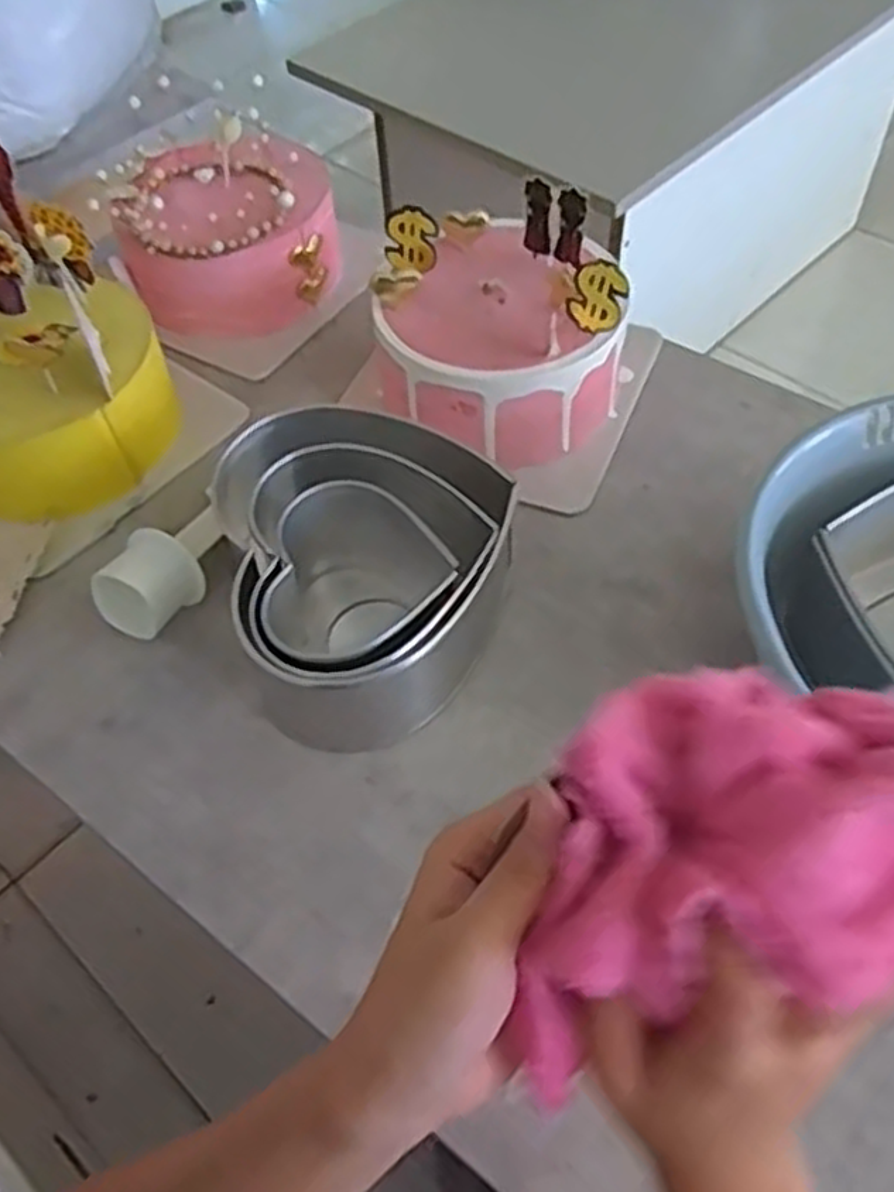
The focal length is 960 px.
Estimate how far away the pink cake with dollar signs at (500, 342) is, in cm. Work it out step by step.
Edges: (532, 178), (532, 467)
Actual size ≈ 20.6 cm
Size in pixels = 467 − 178 = 289 px
Depth = focal length × actual size ÷ size in pixels = 960 × 20.6 ÷ 289 = 68.4 cm
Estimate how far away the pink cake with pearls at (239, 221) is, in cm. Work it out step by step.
Edges: (113, 232), (337, 232)
Actual size ≈ 18.4 cm
Size in pixels = 337 − 113 = 224 px
Depth = focal length × actual size ÷ size in pixels = 960 × 18.4 ÷ 224 = 78.9 cm
